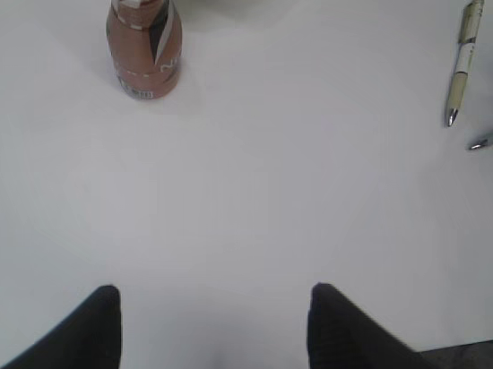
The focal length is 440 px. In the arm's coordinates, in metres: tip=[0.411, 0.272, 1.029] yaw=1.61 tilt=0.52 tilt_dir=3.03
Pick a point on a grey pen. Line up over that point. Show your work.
Grey pen: pixel (478, 145)
Where the gripper would land: (183, 282)
Offset right in the image ≈ 0.277 m
Offset up in the image ≈ 0.131 m
Image right, in the arm's axes = (cos(yaw), sin(yaw)) = (cos(1.61), sin(1.61)) = (-0.039, 0.999)
Image up, in the arm's axes = (-sin(yaw), cos(yaw)) = (-0.999, -0.039)
Move = offset right · image right + offset up · image up = 0.277 · (-0.039, 0.999) + 0.131 · (-0.999, -0.039) = (-0.142, 0.272) m
New position = tip + move = (0.411, 0.272) + (-0.142, 0.272) = (0.269, 0.544) m
Distance to move = √((-0.142)² + 0.272²) = 0.307 m
Lined up before moving (within 0.02 m)? 0.307 ≥ 0.02, so no
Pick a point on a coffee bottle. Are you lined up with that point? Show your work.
Coffee bottle: pixel (143, 27)
Where the gripper would land: (183, 282)
Offset right in the image ≈ -0.033 m
Offset up in the image ≈ 0.172 m
Image right, in the arm's axes = (cos(yaw), sin(yaw)) = (cos(1.61), sin(1.61)) = (-0.039, 0.999)
Image up, in the arm's axes = (-sin(yaw), cos(yaw)) = (-0.999, -0.039)
Move = offset right · image right + offset up · image up = -0.033 · (-0.039, 0.999) + 0.172 · (-0.999, -0.039) = (-0.171, -0.040) m
New position = tip + move = (0.411, 0.272) + (-0.171, -0.040) = (0.240, 0.232) m
Distance to move = √((-0.171)² + (-0.040)²) = 0.176 m
Lined up (within 0.02 m)? 0.176 ≥ 0.02, so no
